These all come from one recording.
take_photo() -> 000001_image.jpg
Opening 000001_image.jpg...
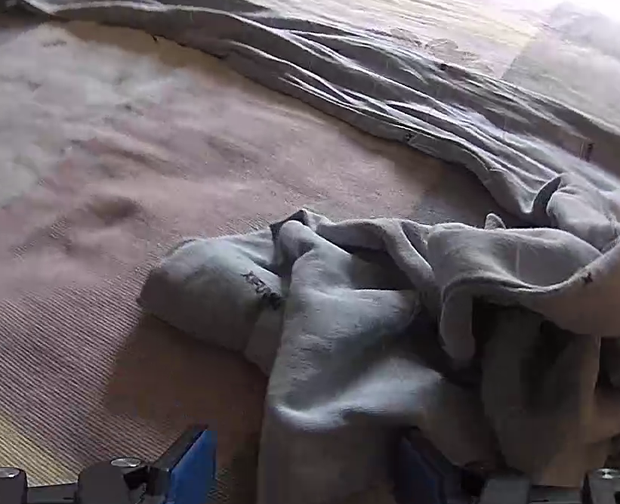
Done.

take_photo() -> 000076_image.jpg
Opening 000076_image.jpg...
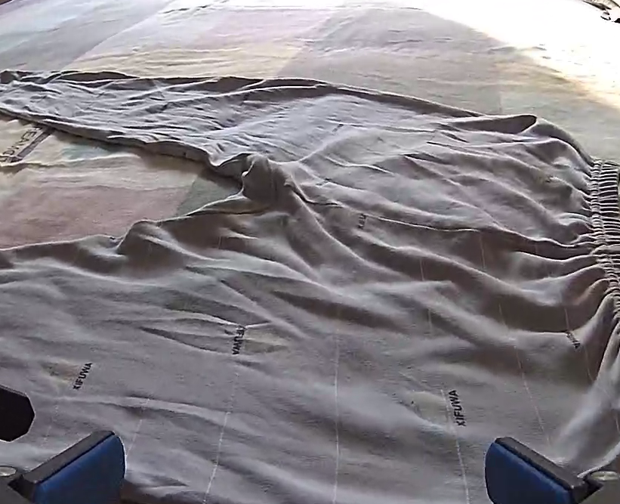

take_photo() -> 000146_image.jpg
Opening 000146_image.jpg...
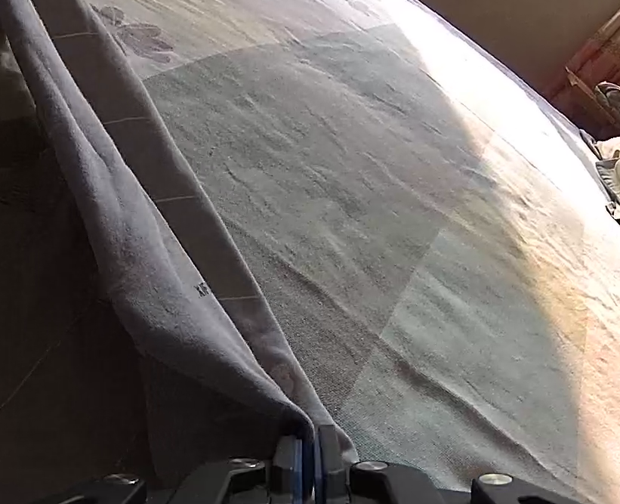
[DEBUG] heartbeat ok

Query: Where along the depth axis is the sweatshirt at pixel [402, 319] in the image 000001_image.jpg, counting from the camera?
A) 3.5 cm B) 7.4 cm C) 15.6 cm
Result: C
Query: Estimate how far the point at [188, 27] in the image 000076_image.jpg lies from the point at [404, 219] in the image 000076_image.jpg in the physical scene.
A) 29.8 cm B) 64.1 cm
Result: B
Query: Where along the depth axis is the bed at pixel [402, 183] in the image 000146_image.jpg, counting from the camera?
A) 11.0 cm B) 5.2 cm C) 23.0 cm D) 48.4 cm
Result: D
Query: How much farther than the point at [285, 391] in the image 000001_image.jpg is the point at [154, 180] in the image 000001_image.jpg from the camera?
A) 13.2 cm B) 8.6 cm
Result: A
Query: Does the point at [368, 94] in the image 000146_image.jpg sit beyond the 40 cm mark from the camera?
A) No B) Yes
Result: B
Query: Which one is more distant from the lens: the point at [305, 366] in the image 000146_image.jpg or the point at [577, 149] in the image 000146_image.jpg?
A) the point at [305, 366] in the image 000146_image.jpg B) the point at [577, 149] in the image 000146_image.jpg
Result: B
